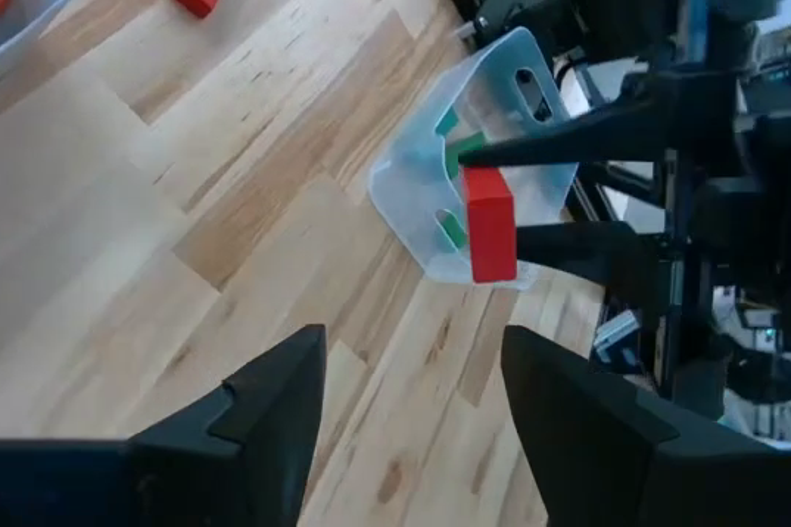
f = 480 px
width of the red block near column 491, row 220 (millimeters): 17
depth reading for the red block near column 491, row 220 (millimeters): 180
